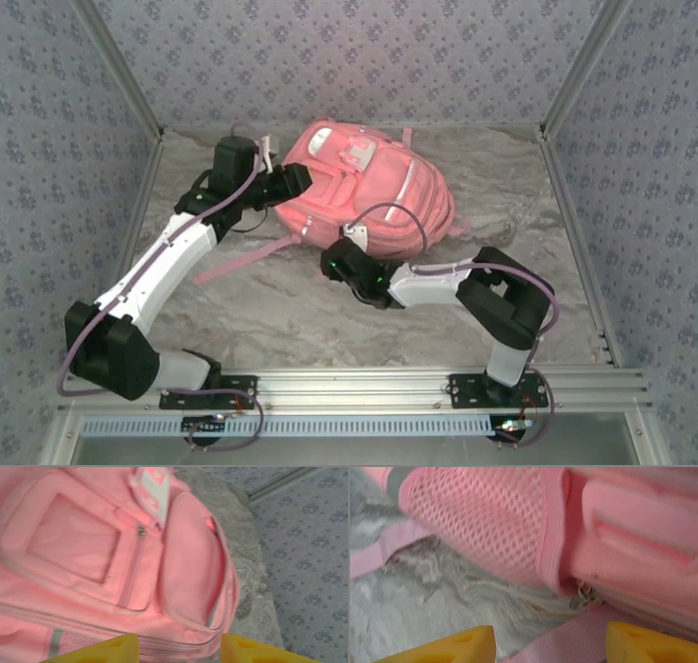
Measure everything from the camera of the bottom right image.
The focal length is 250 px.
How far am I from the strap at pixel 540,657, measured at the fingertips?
Around 2.2 in to the strap at pixel 540,657.

